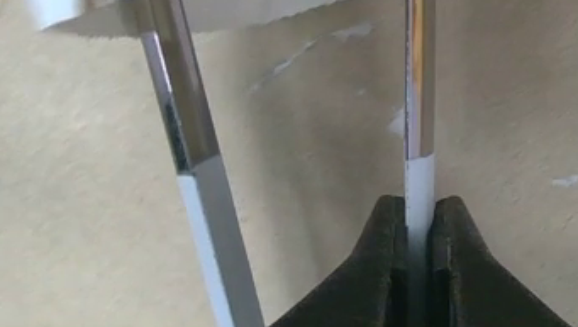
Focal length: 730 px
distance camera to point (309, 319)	87 millimeters.
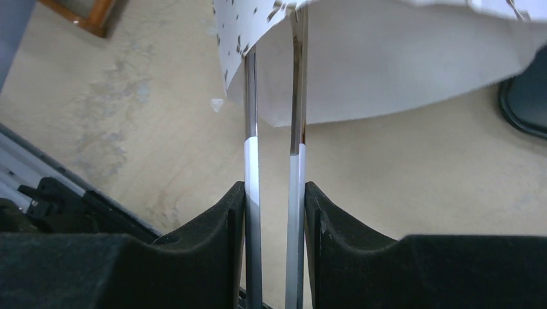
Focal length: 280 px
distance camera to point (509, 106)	263 millimeters.
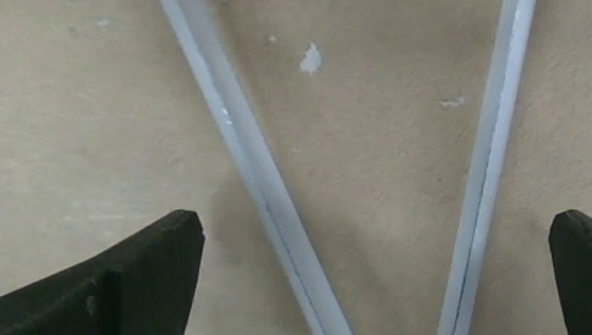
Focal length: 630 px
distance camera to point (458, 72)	151 millimeters.
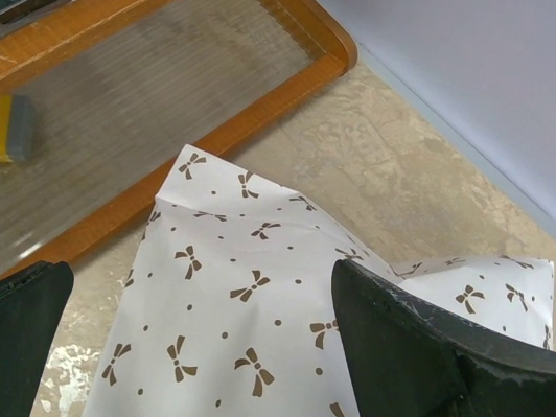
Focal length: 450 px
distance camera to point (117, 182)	323 millimeters.
